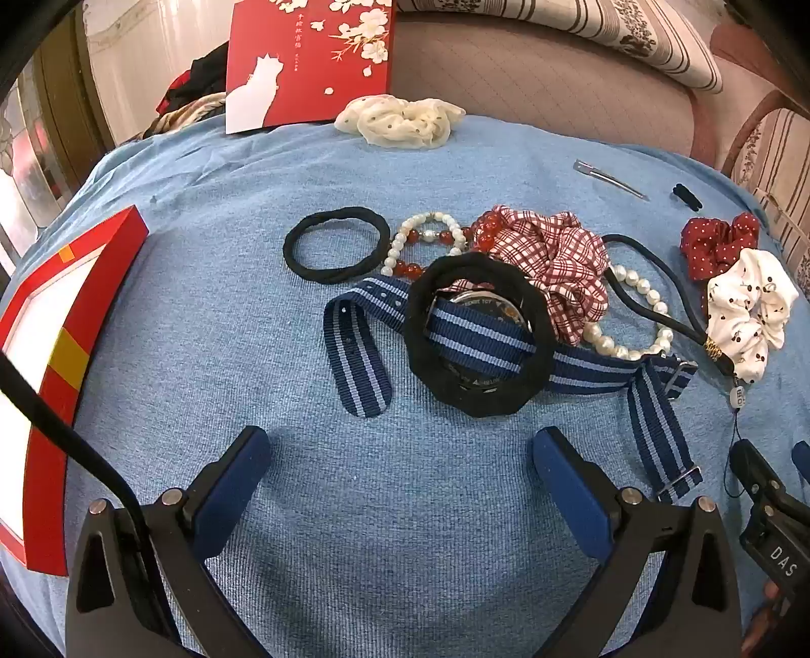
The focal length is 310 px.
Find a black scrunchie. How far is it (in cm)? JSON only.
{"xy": [335, 275], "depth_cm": 14.2}
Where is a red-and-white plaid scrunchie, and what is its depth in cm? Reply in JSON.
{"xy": [563, 259], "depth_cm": 11.4}
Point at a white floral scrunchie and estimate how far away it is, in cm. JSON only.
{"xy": [389, 122], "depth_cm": 23.3}
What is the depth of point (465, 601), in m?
0.069
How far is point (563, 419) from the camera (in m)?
0.104
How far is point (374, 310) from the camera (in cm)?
11.9
